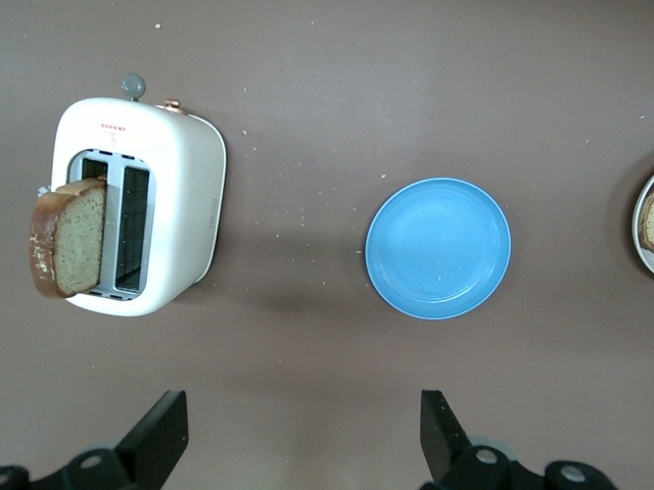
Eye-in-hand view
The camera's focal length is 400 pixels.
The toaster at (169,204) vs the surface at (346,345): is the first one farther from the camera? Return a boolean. False
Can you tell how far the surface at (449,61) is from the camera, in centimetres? Roughly 51.0 cm.
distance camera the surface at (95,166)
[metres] Roughly 0.410 m.
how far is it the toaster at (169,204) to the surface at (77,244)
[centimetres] Roughly 8.9 cm.
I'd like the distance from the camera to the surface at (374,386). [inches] Roughly 24.0 in.
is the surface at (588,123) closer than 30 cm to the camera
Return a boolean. False
